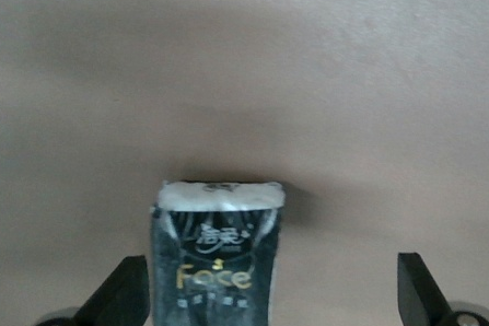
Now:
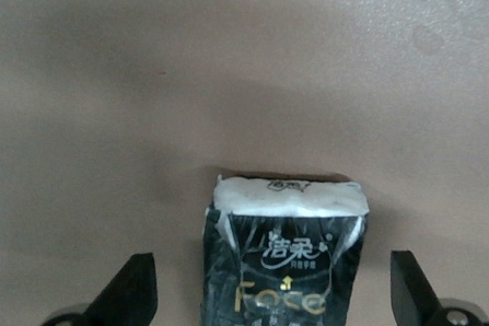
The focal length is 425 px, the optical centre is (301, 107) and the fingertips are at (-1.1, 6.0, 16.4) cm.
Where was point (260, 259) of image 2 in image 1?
[195, 246]
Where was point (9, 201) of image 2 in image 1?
out of view
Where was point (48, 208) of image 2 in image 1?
[26, 210]
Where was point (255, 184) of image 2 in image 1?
[193, 186]
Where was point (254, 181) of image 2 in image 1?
[193, 184]
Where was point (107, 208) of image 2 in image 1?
[77, 207]
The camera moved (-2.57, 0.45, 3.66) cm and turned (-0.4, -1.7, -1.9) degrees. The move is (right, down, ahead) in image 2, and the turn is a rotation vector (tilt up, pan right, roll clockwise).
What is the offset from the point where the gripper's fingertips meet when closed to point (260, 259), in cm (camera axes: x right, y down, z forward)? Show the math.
Same point in image 1: (195, 246)
Lens distortion: small
With the camera's turn undone = (195, 246) rotated by (0.4, 1.7, 1.9) degrees = (204, 238)
Parallax in x = 204 - 260 = -56 px
Pixels from centre = 204 - 301 = -97 px
Depth = (focal length * move right - pixels from centre * move ahead) / parallax = (425 * (-2.57) - (-97) * 3.66) / (-56) = (-1092.25 - (-355.02)) / (-56) = -737.23 / (-56) = 13.2 cm
Right of the camera = (x - centre x) * depth / focal length = (260 - 301) * 13.2 / 425 = -1.3 cm
Down from the camera = (y - centre y) * depth / focal length = (259 - 107) * 13.2 / 425 = 4.7 cm
From the fingertips = (right, down, depth) - fingertips = (-1.3, 4.7, 13.2) - (-1.1, 6.0, 16.4) = (-0.2, -1.3, -3.2) cm
Would closing now pinch that exact spot? maybe
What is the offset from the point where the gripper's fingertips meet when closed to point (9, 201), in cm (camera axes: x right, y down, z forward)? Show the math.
Same point in image 1: out of view, so can't triangulate
Estimated depth: about 15.2 cm
Right of the camera: about -10.6 cm
Down from the camera: about 3.4 cm
From the fingertips = (right, down, depth) - fingertips = (-10.6, 3.4, 15.2) - (-1.1, 6.0, 16.4) = (-9.5, -2.6, -1.2) cm
Would closing now pinch that exact spot? no
